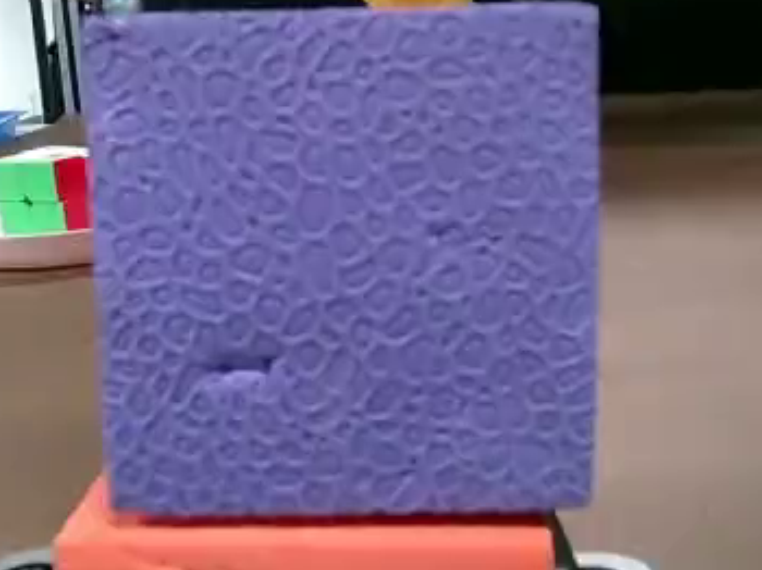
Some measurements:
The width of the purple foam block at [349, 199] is 2.1 inches.
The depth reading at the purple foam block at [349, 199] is 3.6 inches.
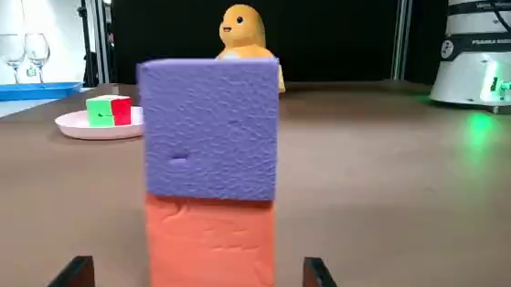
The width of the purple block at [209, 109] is 2.3 inches.
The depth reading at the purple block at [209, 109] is 6.0 inches.
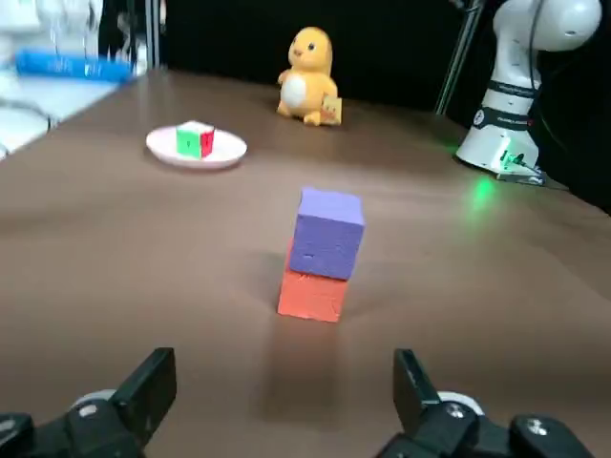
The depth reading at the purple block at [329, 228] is 12.9 inches.
